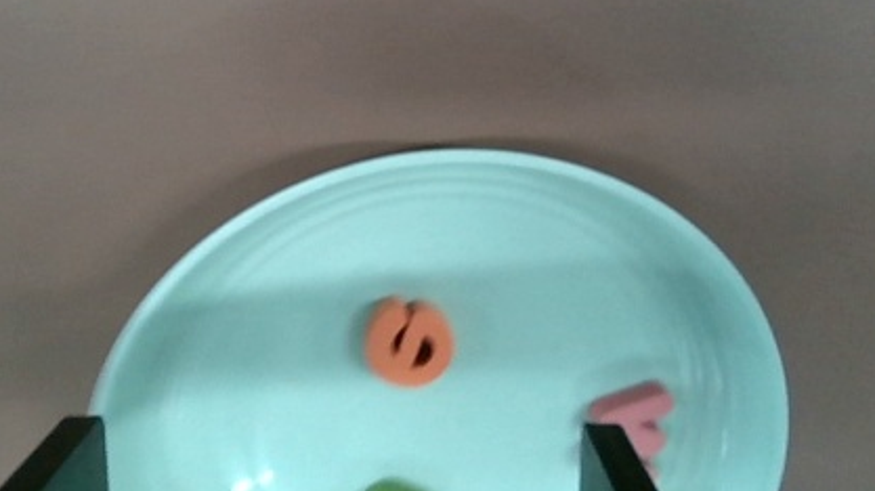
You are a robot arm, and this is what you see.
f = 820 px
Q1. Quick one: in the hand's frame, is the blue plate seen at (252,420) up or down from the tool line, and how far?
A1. 3.1 cm down

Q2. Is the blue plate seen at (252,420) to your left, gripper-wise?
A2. yes

